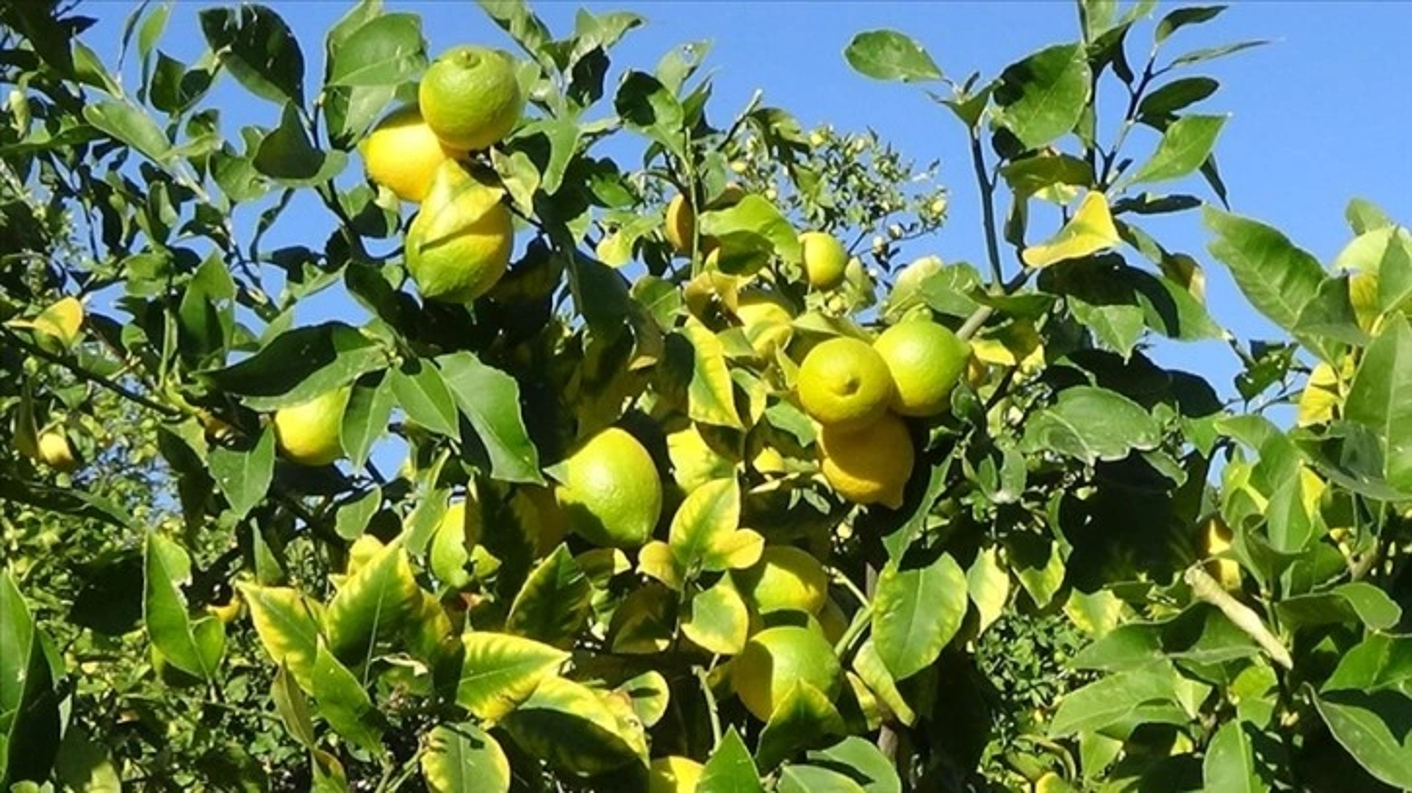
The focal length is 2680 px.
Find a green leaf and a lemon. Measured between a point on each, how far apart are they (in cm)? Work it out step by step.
Green leaf: at (300, 366), depth ≈ 165.2 cm
Lemon: at (459, 238), depth ≈ 161.9 cm
Offset in the image plane ≈ 12.7 cm
Depth offset = 165.2 − 161.9 = 3.3 cm
Distance = √(offset in the image plane² + depth offset²) = √(12.7² + 3.3²) = 13.1 cm
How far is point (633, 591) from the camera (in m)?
1.780
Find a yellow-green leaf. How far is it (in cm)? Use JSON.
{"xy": [502, 673], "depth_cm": 151.1}
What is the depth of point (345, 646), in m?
1.506
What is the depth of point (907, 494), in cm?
176.2
